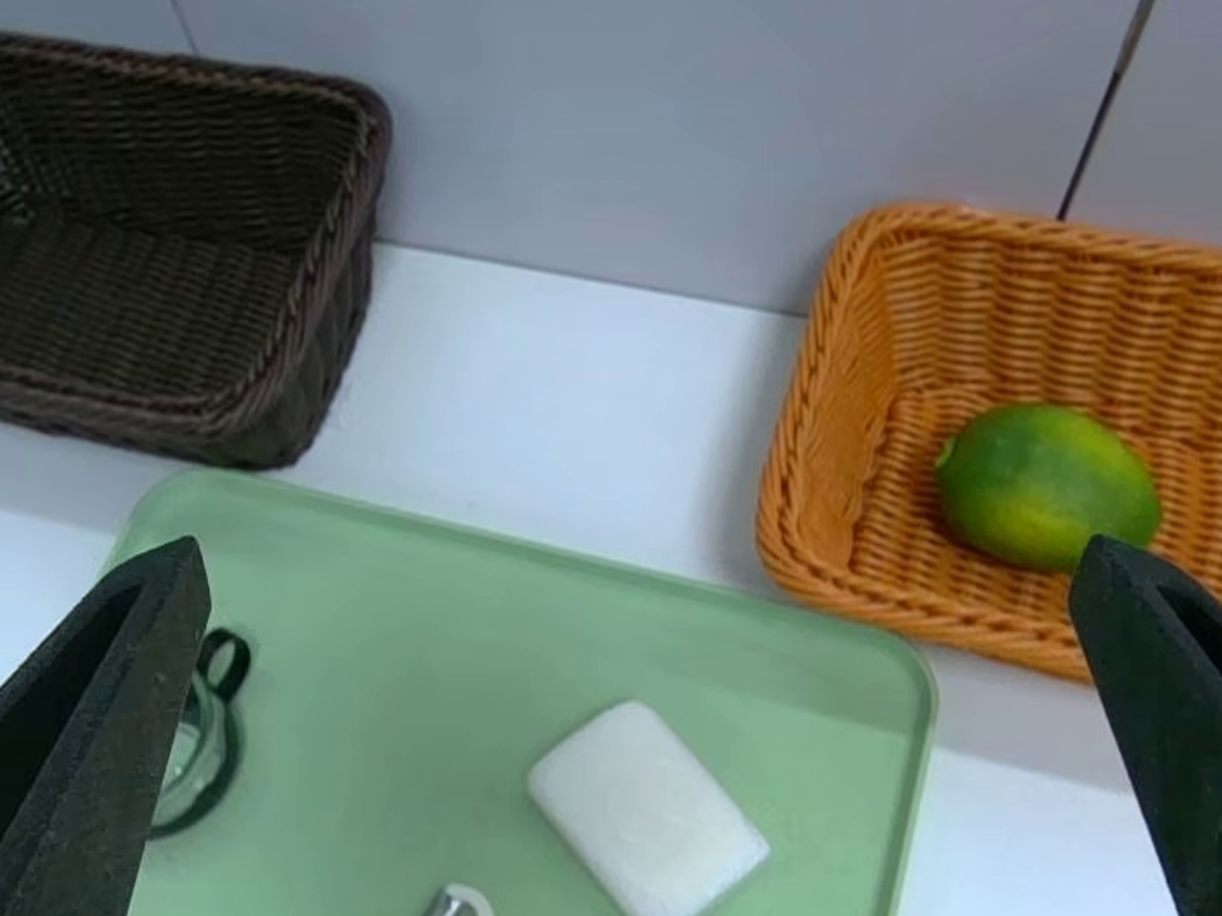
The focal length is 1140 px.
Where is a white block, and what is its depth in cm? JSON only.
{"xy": [649, 824], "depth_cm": 44.1}
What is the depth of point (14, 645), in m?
0.542
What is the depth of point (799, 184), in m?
0.498
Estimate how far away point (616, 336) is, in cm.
58.1
